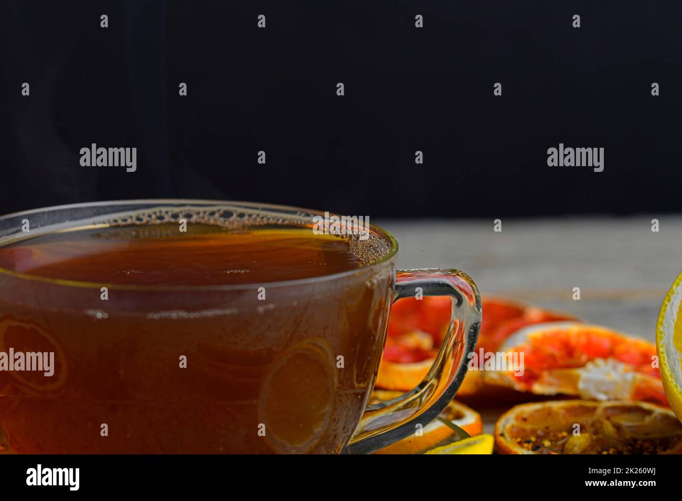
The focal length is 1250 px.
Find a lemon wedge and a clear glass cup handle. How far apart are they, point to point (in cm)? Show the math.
Lemon wedge: pixel (466, 446), depth ≈ 26.6 cm
Clear glass cup handle: pixel (442, 369), depth ≈ 26.2 cm
Offset across the image ≈ 1.8 cm
Depth offset = 26.6 - 26.2 = 0.4 cm
Total distance = √(offset across the image² + depth offset²) = √(1.8² + 0.4²) = 1.8 cm
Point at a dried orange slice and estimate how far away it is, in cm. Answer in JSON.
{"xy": [429, 333], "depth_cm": 36.4}
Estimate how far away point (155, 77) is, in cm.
34.7
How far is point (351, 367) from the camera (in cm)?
24.6
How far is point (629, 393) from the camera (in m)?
0.310
